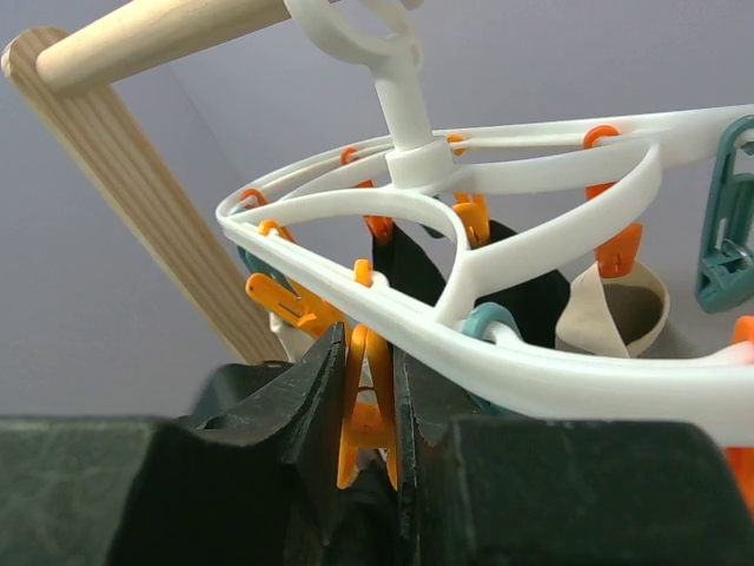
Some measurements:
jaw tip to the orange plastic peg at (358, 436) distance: 3.1 cm.
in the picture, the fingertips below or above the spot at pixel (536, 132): Below.
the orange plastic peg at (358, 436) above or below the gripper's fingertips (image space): Below.
